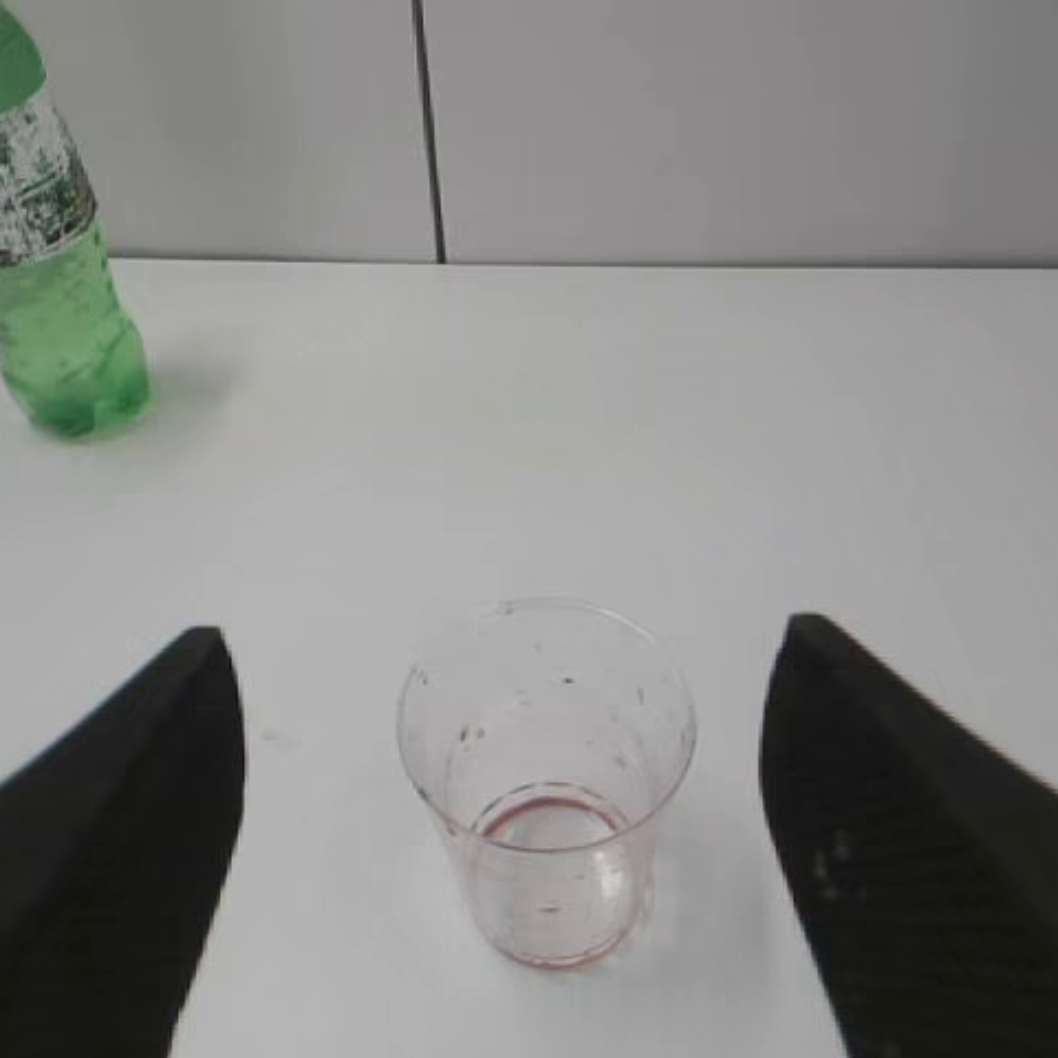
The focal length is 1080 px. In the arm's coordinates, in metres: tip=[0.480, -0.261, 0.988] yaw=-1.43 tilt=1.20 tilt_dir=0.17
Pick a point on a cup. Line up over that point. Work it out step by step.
Cup: pixel (545, 776)
Spot straight below the gripper: below the image
Gap right in the image ≈ 0.002 m
Gap up in the image ≈ 0.113 m
Image right, in the arm's axes = (cos(yaw), sin(yaw)) = (cos(-1.43), sin(-1.43)) = (0.140, -0.990)
Image up, in the arm's axes = (-sin(yaw), cos(yaw)) = (0.990, 0.140)
Move = gap right × image right + gap up × image up = 0.002 × (0.140, -0.990) + 0.113 × (0.990, 0.140) = (0.112, 0.014) m
Target = tip + move = (0.480, -0.261) + (0.112, 0.014) = (0.592, -0.247) m
Length of the move = √(0.112² + 0.014²) = 0.113 m
Lined up before moving (within 0.02 m)? 0.113 ≥ 0.02, so no
